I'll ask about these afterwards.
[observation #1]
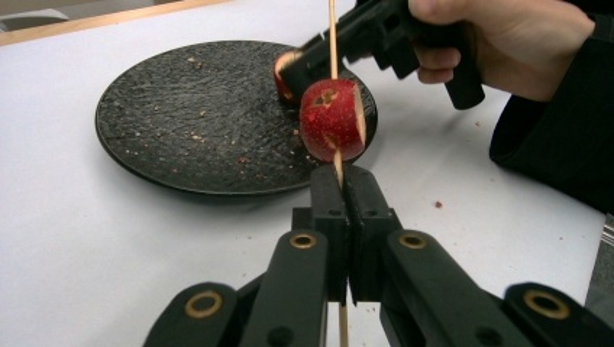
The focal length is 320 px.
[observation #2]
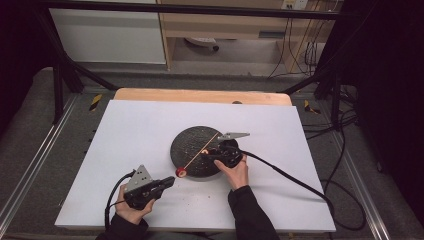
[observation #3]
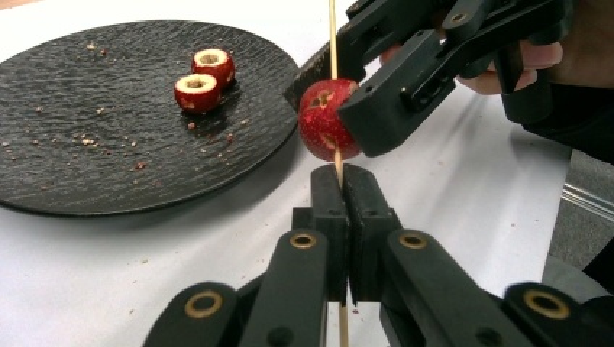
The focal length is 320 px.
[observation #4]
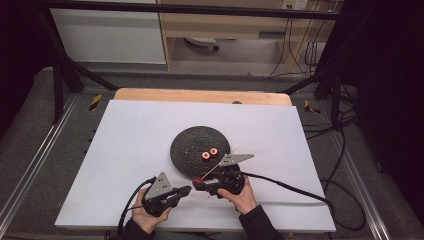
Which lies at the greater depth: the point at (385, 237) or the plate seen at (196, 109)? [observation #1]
The plate seen at (196, 109)
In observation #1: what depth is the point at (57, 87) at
272 mm
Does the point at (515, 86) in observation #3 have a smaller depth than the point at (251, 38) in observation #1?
Yes
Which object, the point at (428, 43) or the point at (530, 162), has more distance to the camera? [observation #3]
The point at (530, 162)
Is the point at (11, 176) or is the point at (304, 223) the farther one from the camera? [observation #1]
The point at (11, 176)
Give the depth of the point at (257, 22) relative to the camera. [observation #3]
340 mm
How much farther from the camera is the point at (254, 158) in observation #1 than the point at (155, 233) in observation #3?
55 mm
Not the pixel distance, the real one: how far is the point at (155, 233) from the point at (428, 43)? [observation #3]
151 mm
